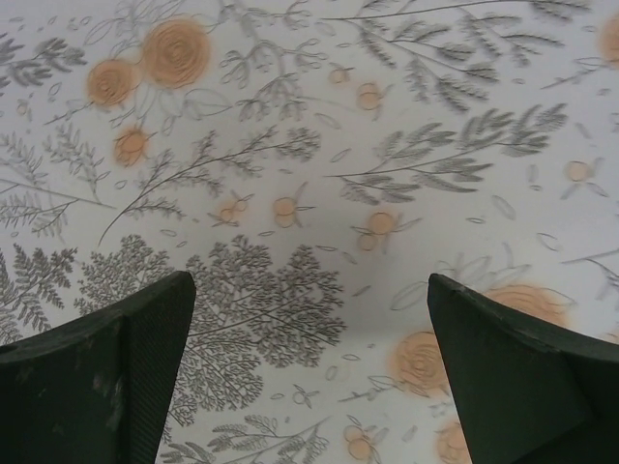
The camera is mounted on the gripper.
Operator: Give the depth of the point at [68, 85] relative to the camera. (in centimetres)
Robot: 21.4 cm
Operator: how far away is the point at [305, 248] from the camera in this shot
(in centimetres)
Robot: 18.7 cm
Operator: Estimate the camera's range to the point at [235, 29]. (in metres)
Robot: 0.199 m
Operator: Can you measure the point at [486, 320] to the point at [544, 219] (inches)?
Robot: 3.9 in
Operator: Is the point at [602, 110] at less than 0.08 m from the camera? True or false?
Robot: false
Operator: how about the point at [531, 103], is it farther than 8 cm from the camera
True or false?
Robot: true
